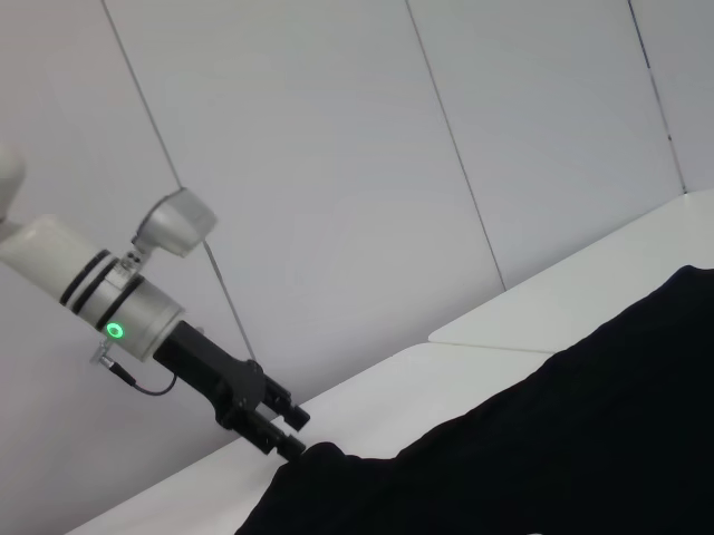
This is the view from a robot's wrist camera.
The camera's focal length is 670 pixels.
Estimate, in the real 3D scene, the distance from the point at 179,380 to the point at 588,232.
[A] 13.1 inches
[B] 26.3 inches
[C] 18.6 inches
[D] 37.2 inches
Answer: B
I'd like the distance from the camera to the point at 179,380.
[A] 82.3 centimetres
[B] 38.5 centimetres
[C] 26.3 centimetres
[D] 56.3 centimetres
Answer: A
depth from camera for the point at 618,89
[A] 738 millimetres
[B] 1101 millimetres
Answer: B
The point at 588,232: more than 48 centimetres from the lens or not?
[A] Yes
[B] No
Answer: A
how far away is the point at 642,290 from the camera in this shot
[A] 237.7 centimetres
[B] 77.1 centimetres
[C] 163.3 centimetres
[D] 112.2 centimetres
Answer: B
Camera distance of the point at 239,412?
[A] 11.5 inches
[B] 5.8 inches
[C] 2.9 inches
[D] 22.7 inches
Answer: D
